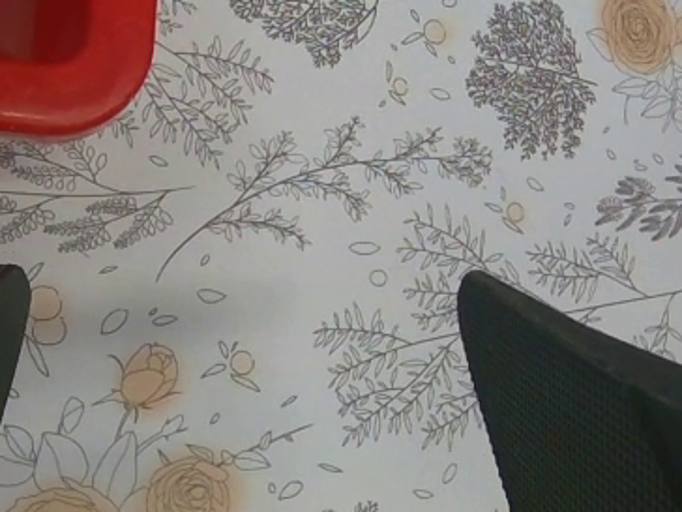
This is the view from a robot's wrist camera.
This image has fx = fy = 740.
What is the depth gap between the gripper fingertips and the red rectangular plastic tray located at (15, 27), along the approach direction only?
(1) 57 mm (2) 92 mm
(2) 92 mm
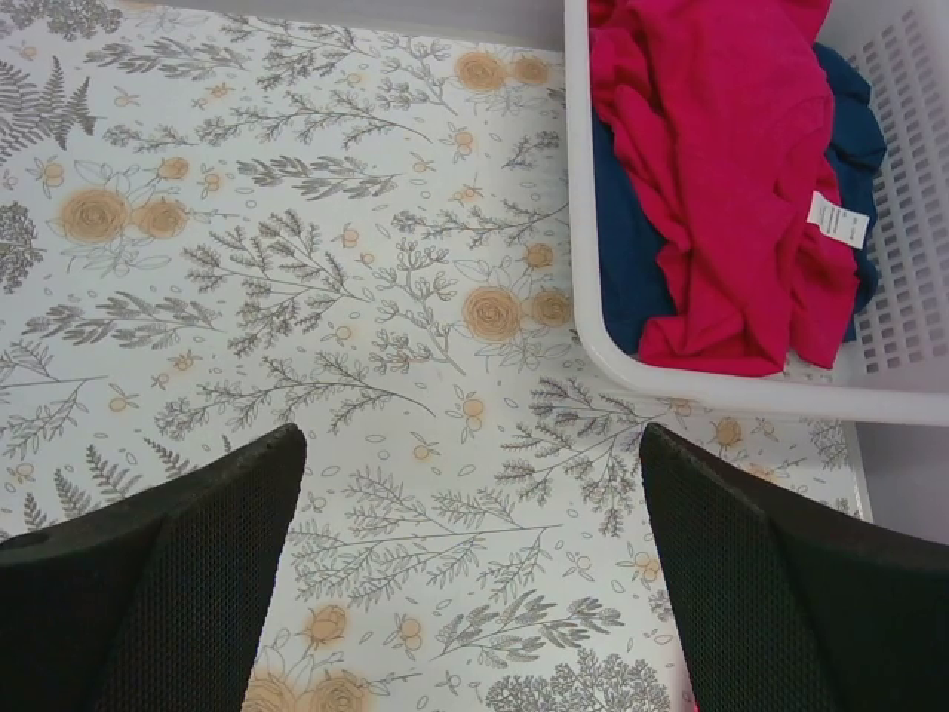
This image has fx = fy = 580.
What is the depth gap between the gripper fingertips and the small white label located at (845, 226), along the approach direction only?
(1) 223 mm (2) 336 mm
(1) 223 mm
